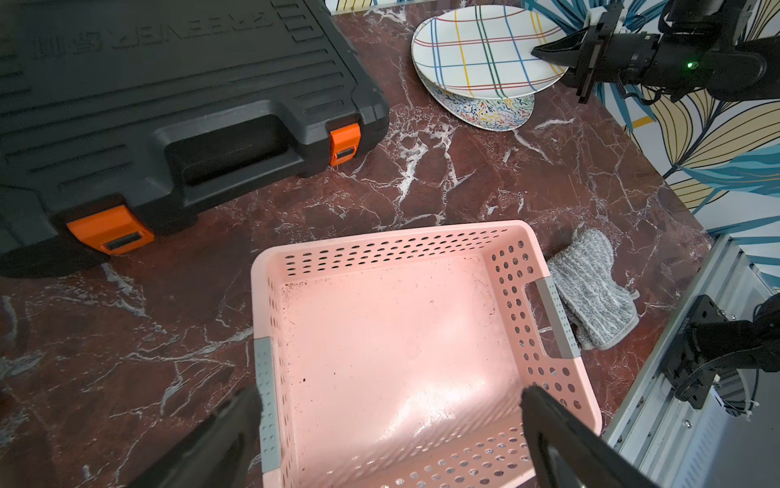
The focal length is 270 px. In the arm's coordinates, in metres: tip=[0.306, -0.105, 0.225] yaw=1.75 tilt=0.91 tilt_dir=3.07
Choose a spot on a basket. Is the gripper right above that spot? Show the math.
Basket: pixel (399, 351)
Spot straight below the gripper: (328, 379)
Offset right in the picture ≈ 0.077 m
Offset up in the picture ≈ 0.026 m
Picture right, in the arm's axes = (cos(yaw), sin(yaw)) = (cos(1.75), sin(1.75)) = (-0.178, 0.984)
Picture up, in the arm's axes = (-sin(yaw), cos(yaw)) = (-0.984, -0.178)
Move = offset right · picture right + offset up · picture up = 0.077 · (-0.178, 0.984) + 0.026 · (-0.984, -0.178) = (-0.039, 0.071) m
New position = tip + move = (0.306, -0.105) + (-0.039, 0.071) = (0.267, -0.034) m
Distance to move = √((-0.039)² + 0.071²) = 0.081 m
Lined up (within 0.02 m)? 0.081 ≥ 0.02, so no
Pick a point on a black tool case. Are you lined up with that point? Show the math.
Black tool case: pixel (169, 104)
Spot straight below the gripper: (328, 379)
Offset right in the picture ≈ -0.166 m
Offset up in the picture ≈ 0.215 m
Picture right, in the arm's axes = (cos(yaw), sin(yaw)) = (cos(1.75), sin(1.75)) = (-0.178, 0.984)
Picture up, in the arm's axes = (-sin(yaw), cos(yaw)) = (-0.984, -0.178)
Move = offset right · picture right + offset up · picture up = -0.166 · (-0.178, 0.984) + 0.215 · (-0.984, -0.178) = (-0.182, -0.202) m
New position = tip + move = (0.306, -0.105) + (-0.182, -0.202) = (0.124, -0.307) m
Distance to move = √((-0.182)² + (-0.202)²) = 0.272 m
Lined up (within 0.02 m)? 0.272 ≥ 0.02, so no
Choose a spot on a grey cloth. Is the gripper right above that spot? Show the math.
Grey cloth: pixel (599, 303)
Spot straight below the gripper: (328, 379)
Offset right in the picture ≈ 0.356 m
Offset up in the picture ≈ 0.083 m
Picture right, in the arm's axes = (cos(yaw), sin(yaw)) = (cos(1.75), sin(1.75)) = (-0.178, 0.984)
Picture up, in the arm's axes = (-sin(yaw), cos(yaw)) = (-0.984, -0.178)
Move = offset right · picture right + offset up · picture up = 0.356 · (-0.178, 0.984) + 0.083 · (-0.984, -0.178) = (-0.145, 0.336) m
New position = tip + move = (0.306, -0.105) + (-0.145, 0.336) = (0.161, 0.231) m
Distance to move = √((-0.145)² + 0.336²) = 0.366 m
Lined up (within 0.02 m)? 0.366 ≥ 0.02, so no
